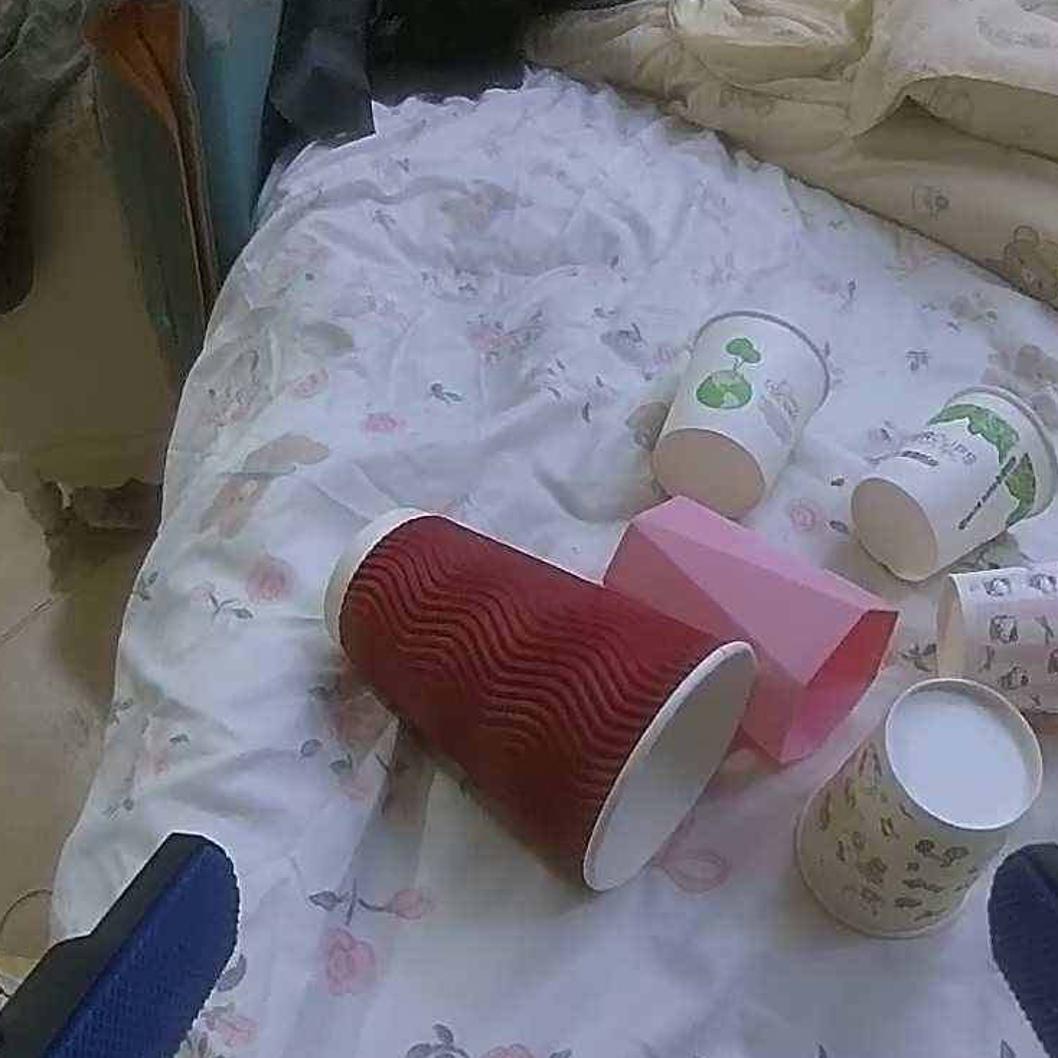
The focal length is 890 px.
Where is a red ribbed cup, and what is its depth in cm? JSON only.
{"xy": [561, 691], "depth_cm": 24.2}
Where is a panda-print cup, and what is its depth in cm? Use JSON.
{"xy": [1050, 639], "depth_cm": 30.3}
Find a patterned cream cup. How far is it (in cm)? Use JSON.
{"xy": [897, 835], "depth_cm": 24.4}
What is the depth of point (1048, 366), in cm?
50.8
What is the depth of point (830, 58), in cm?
63.4
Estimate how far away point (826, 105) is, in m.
0.63
